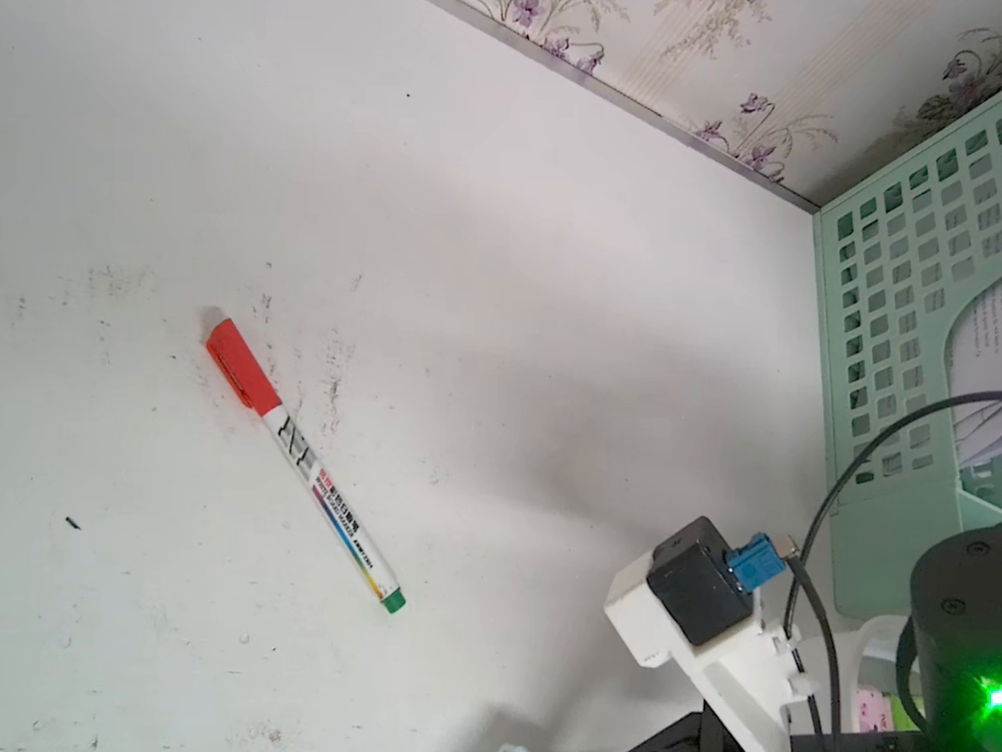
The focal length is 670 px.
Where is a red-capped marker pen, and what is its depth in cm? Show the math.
Location: (233, 357)
Opposite edges: (215, 328), (396, 611)
Apparent size = sqrt((396 - 215)^2 + (611 - 328)^2) = 336 px
Real size ≈ 14.1 cm
Distance from the camera = focal length * real size / apparent size = 670 * 14.1 / 336 = 28.1 cm
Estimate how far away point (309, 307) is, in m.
0.33
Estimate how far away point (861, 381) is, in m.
0.50
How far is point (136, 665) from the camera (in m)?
0.25
